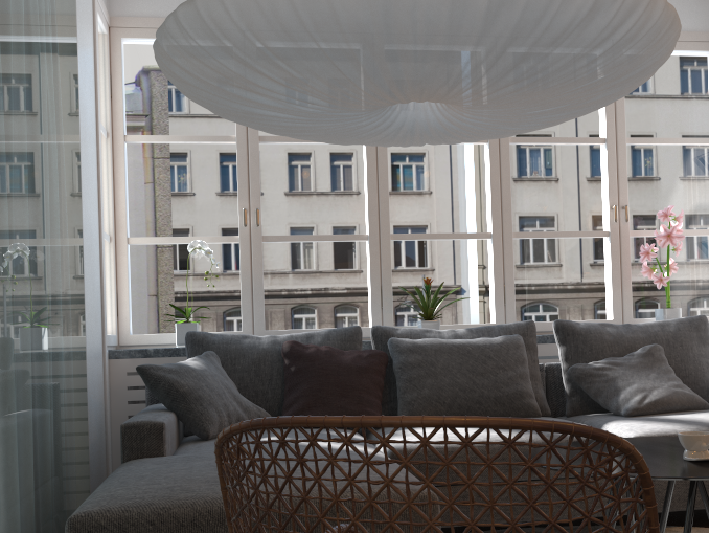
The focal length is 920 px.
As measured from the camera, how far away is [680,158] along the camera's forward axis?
52.2 metres

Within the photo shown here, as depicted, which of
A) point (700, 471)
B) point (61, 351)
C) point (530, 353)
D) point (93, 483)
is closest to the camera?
point (700, 471)

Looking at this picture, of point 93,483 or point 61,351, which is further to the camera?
point 93,483

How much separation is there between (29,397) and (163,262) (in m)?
59.4

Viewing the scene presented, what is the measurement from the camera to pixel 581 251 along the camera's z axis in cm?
5362

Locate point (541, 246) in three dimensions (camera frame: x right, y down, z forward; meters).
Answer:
(11.06, -1.18, 54.44)

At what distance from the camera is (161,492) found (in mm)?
2488

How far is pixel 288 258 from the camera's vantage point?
6085 cm

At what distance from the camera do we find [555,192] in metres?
54.4

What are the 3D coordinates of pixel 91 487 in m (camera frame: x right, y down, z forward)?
(-1.09, 0.92, 3.87)

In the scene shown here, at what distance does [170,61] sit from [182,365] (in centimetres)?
170

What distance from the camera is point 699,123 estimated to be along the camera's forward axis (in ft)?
171

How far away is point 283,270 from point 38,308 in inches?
2280

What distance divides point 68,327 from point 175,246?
59576mm

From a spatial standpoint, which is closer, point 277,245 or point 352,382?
point 352,382

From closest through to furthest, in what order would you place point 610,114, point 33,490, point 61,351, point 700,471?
point 700,471, point 33,490, point 61,351, point 610,114

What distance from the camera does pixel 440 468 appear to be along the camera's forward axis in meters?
1.19

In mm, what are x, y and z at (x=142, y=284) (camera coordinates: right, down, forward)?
(-13746, 1200, 61150)

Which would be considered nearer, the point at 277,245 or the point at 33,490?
the point at 33,490

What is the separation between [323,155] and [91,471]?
57452 mm

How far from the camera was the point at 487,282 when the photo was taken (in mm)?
55257

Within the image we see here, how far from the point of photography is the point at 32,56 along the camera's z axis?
3103 mm

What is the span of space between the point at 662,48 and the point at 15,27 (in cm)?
188
